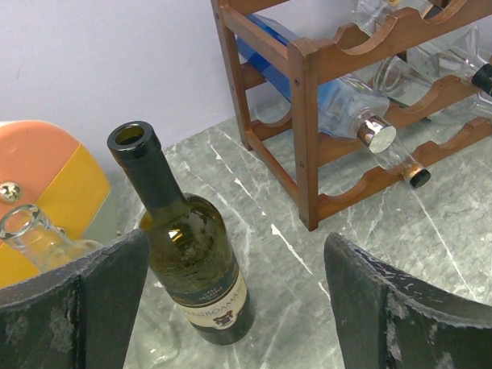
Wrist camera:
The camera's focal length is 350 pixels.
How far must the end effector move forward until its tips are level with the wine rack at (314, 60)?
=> 0.207 meters
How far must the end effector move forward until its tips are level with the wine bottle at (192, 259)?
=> 0.050 meters
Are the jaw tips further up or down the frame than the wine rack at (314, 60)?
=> down
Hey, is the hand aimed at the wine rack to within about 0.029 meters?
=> no
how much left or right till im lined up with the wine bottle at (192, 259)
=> left 0.039 meters
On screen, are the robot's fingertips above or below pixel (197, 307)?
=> above
